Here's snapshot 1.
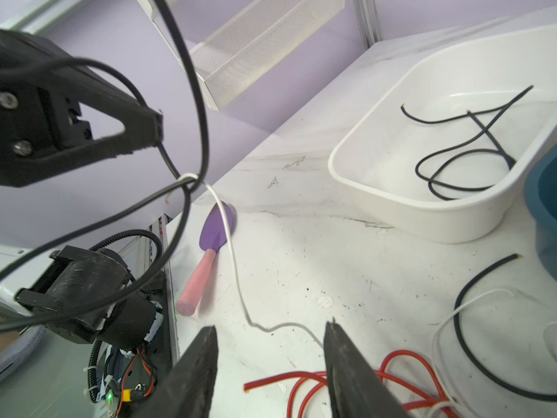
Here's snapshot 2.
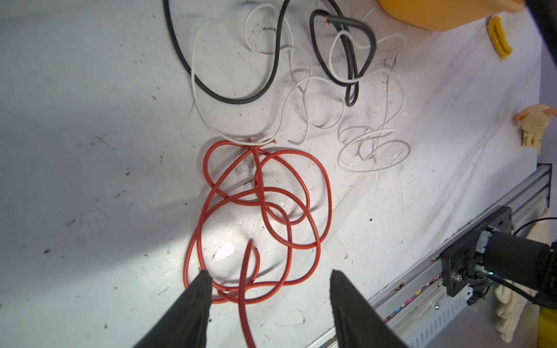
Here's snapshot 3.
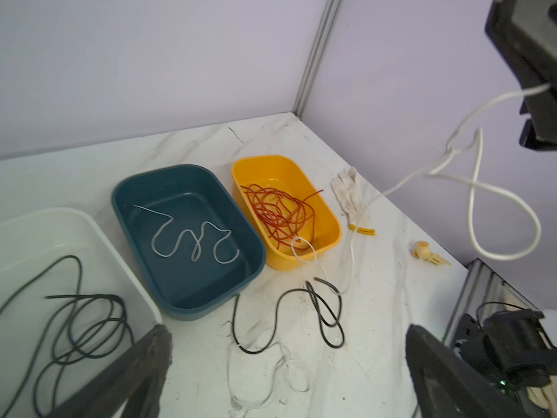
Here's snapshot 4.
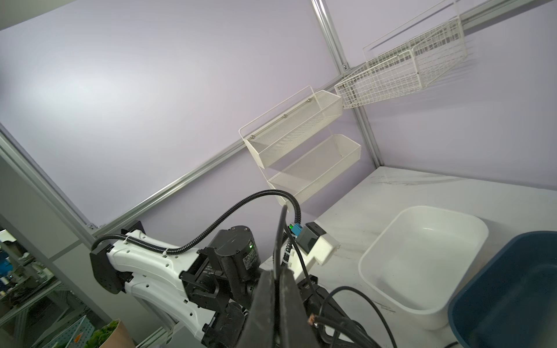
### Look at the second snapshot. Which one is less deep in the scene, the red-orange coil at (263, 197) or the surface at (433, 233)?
the red-orange coil at (263, 197)

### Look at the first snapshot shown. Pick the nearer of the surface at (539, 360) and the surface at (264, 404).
the surface at (539, 360)

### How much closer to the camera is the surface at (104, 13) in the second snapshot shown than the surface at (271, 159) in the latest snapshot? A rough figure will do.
49cm

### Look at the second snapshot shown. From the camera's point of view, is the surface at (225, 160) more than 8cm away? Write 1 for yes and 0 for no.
1

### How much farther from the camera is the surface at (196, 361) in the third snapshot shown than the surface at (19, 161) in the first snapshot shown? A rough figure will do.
21cm

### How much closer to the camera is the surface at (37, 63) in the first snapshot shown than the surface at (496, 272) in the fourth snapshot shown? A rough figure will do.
22cm

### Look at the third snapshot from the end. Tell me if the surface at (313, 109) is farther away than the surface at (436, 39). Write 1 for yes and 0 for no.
0

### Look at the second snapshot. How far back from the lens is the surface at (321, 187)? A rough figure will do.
roughly 18cm

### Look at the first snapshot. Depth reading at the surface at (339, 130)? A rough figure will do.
roughly 44cm

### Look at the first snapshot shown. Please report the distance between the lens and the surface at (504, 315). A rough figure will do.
roughly 17cm

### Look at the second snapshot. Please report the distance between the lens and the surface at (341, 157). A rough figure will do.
roughly 19cm

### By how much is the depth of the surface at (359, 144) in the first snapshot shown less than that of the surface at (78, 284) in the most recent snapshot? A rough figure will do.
45cm

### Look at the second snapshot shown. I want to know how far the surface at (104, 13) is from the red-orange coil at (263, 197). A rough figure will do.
roughly 14cm

